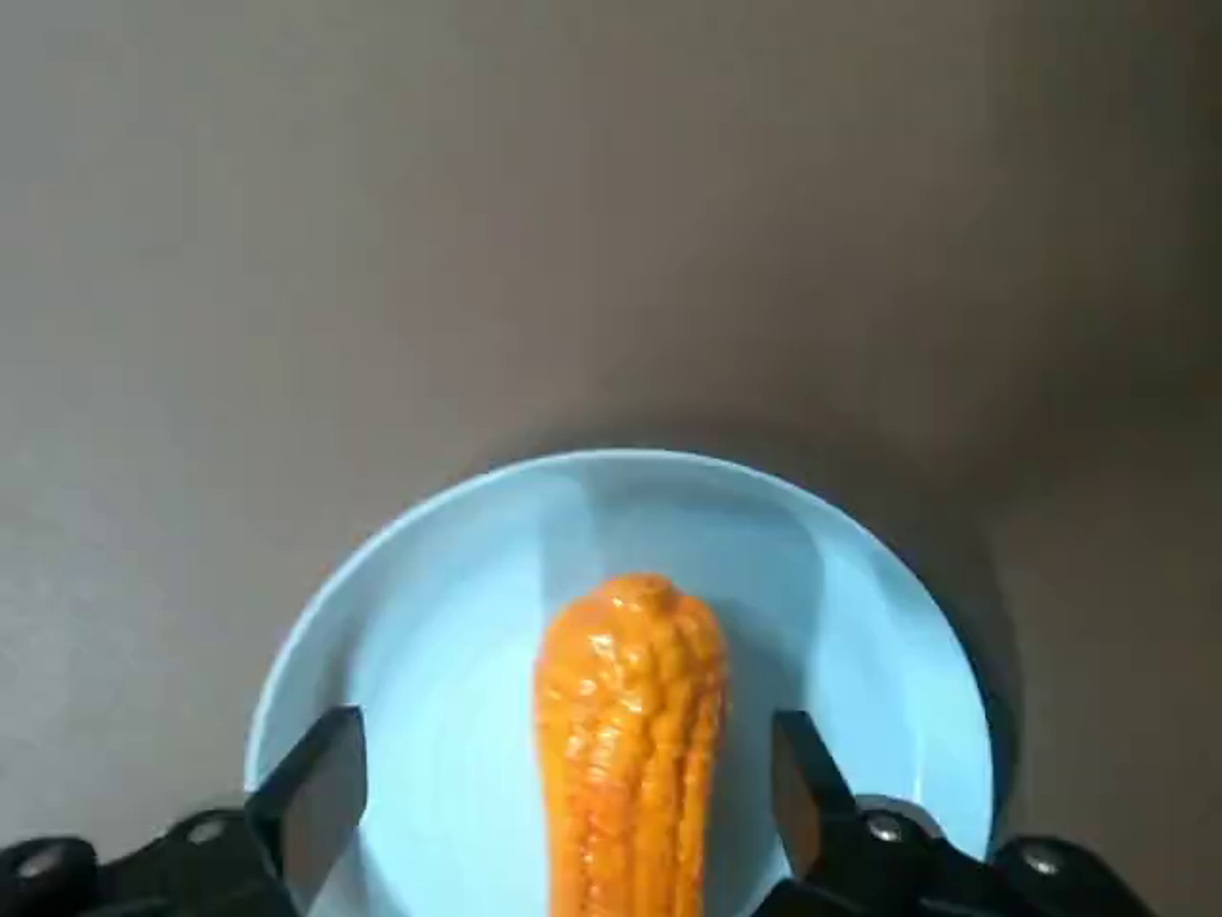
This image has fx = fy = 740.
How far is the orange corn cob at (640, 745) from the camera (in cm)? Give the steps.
Actual size: about 4.1 cm
Endpoints: (535, 745), (718, 745)
Apparent size = 718 - 535 = 183 px
Distance = focal length * actual size / apparent size = 740 * 4.1 / 183 = 16.6 cm
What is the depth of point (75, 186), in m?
0.17
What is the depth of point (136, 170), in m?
0.17
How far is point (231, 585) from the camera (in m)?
0.19
